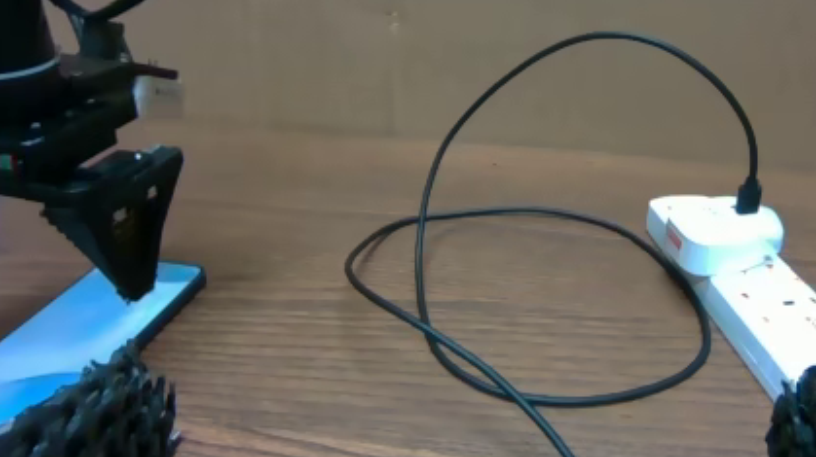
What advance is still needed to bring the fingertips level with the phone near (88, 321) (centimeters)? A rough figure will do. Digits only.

22

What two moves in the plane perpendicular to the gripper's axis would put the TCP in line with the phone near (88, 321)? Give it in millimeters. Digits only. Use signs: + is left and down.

[235, 165]

